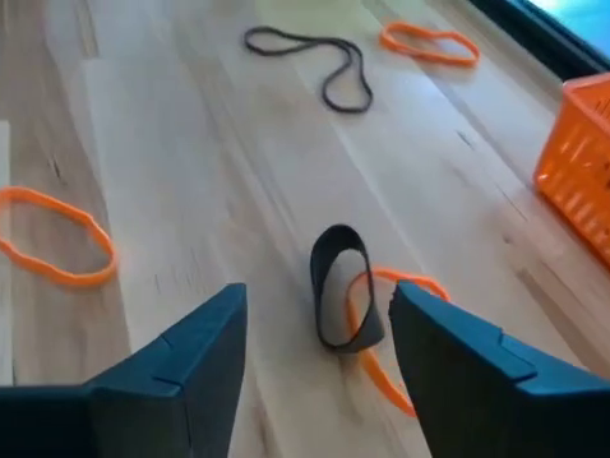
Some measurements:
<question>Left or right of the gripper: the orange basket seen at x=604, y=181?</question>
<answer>right</answer>
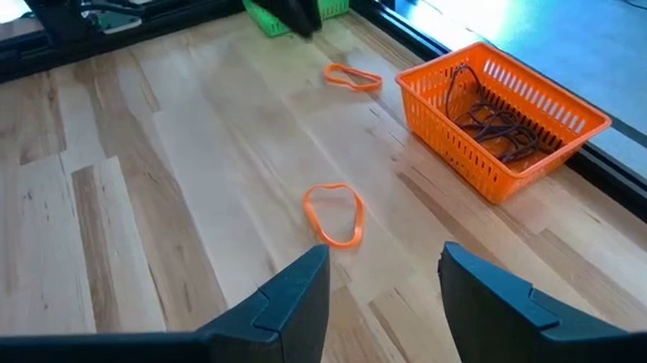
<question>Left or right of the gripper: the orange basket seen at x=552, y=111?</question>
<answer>right</answer>
